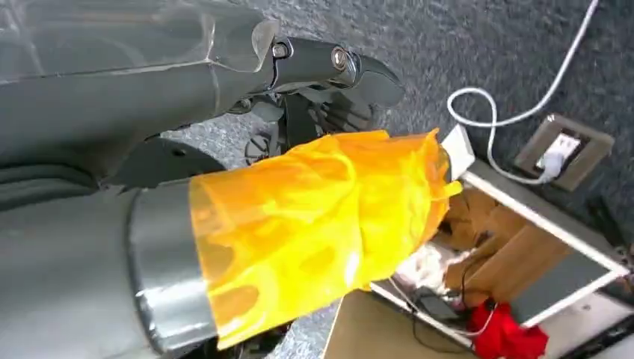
Compare the depth of the surface at (625,250) and the surface at (425,337); which is closer to the camera?
A: the surface at (625,250) B: the surface at (425,337)
A
What's the distance to the surface at (605,200) from the camera position?
A: 0.258 metres B: 0.525 metres
B
Length of the straight line joining the surface at (425,337) and the surface at (625,250)?
A: 3.360 metres B: 0.426 metres C: 1.688 metres D: 0.848 metres
B
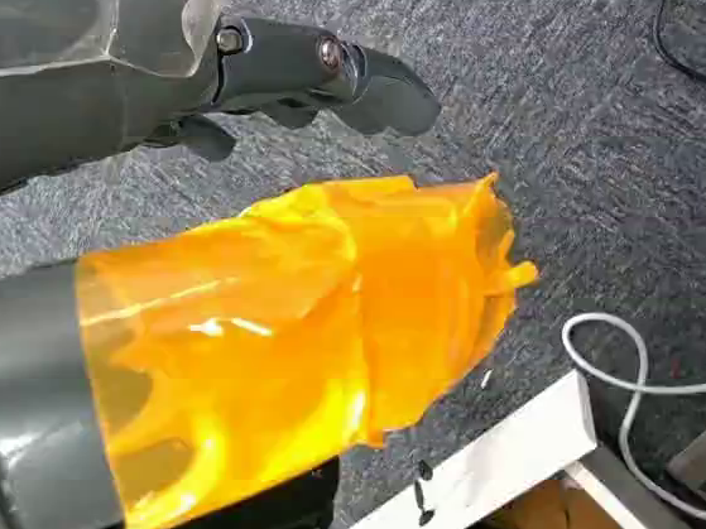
Compare the depth of the surface at (70,229) and the surface at (680,439); which is closer to the camera?
A: the surface at (70,229) B: the surface at (680,439)
B
What's the distance to the surface at (298,178) from the camera position?
A: 0.609 metres B: 1.010 metres
A
Length of the straight line joining the surface at (70,229) and the surface at (653,326)?
A: 0.705 metres B: 1.102 metres C: 0.451 metres D: 0.289 metres
A
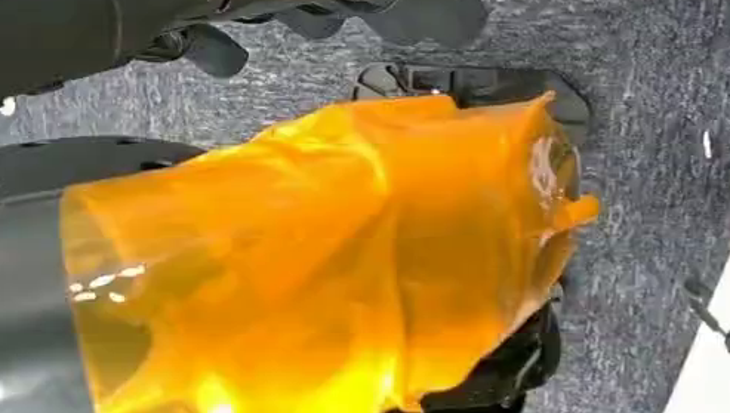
Compare the depth of the surface at (724,43) and the surface at (171,96); which is closer to the camera?
A: the surface at (171,96) B: the surface at (724,43)
B
What's the distance to the surface at (638,11) from the camera position?
A: 0.969 metres B: 3.666 metres C: 0.498 metres D: 1.885 metres
C
Length of the straight line joining the surface at (171,96) and the surface at (532,9)?
A: 0.580 metres B: 0.403 metres C: 0.837 metres
B
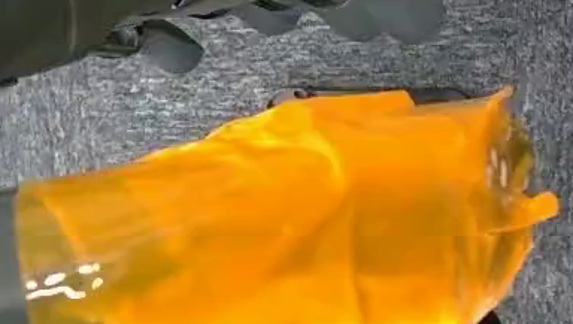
What's the distance to the surface at (520,302) from the camera position?
A: 0.349 metres B: 0.596 metres
B
Length of the straight line joining the surface at (566,309) and the surface at (214,87)?
A: 0.389 metres B: 0.621 metres
A
